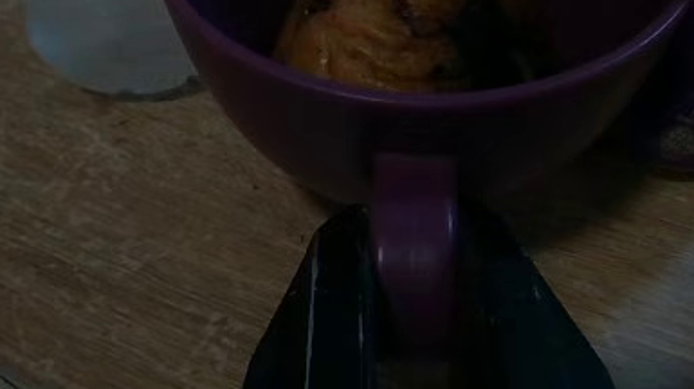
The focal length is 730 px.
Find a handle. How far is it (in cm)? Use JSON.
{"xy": [417, 188], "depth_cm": 9.7}
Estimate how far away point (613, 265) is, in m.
0.162
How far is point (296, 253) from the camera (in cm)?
16.7
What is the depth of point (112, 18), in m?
0.184
